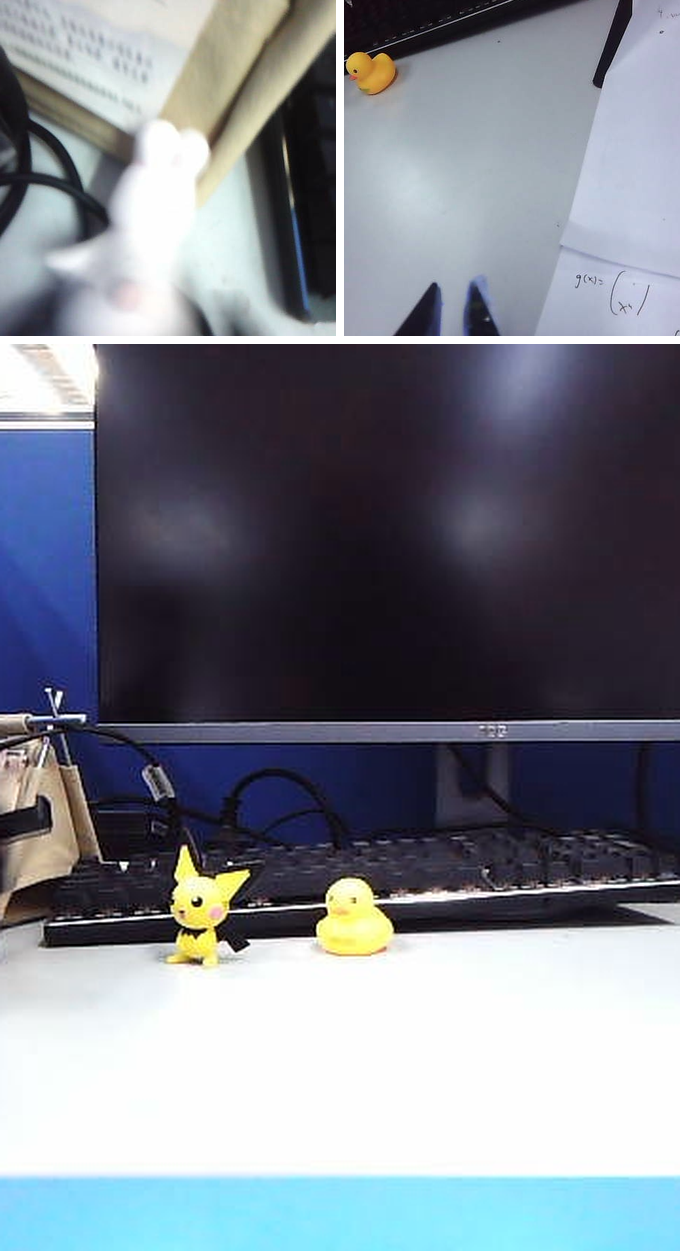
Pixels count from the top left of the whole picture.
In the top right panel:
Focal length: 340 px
How long is a straight line from the fingertips to the yellow duck seen at x=372, y=70? -> 31.5 centimeters.
